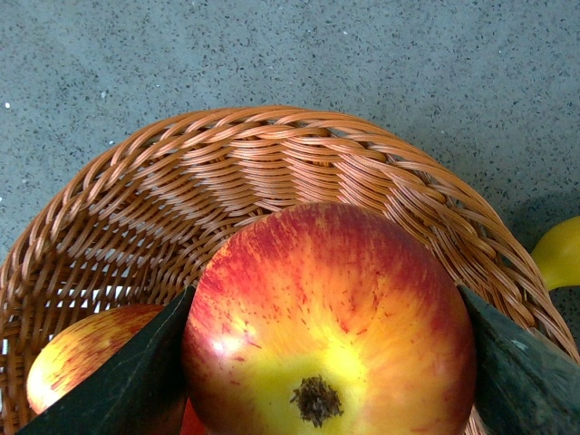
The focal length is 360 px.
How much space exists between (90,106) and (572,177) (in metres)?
0.313

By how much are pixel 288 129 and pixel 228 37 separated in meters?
0.138

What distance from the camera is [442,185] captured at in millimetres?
144

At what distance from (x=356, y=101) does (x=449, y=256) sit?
0.406 feet

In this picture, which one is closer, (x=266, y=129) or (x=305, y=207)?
(x=305, y=207)

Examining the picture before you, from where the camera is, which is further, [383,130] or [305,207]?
[383,130]

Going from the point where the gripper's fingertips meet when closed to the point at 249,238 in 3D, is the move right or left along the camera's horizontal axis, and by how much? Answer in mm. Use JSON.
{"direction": "left", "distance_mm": 18}

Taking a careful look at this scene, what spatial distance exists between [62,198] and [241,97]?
127 millimetres

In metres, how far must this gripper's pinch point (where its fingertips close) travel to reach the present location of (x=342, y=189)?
0.082

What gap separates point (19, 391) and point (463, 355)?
0.184 metres

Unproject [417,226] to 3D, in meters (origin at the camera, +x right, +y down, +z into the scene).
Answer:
(0.056, 0.001, 0.157)

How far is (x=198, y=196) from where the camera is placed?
19.2 centimetres

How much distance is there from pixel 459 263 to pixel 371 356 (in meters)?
0.100

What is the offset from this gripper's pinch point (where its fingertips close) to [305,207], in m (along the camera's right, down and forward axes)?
(-0.005, -0.025, -0.015)

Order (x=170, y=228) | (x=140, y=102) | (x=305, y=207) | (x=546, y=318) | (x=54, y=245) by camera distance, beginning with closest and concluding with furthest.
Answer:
(x=305, y=207) → (x=546, y=318) → (x=54, y=245) → (x=170, y=228) → (x=140, y=102)

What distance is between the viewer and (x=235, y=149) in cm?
16.8

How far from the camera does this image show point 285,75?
0.240m

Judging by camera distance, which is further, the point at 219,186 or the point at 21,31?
the point at 21,31

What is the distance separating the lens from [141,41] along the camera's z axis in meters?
0.258

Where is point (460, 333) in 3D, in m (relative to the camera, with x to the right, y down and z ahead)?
(0.035, 0.023, 0.074)

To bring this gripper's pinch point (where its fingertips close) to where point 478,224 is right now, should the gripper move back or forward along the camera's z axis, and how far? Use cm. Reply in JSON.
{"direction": "forward", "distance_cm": 3.8}

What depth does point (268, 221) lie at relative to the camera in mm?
84

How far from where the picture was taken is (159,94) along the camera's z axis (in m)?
0.246

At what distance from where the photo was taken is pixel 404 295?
0.232ft

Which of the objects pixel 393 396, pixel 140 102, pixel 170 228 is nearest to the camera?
pixel 393 396

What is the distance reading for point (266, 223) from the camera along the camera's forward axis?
0.273 ft

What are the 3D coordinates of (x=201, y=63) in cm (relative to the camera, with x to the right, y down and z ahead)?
(-6.0, -10.9, 24.8)
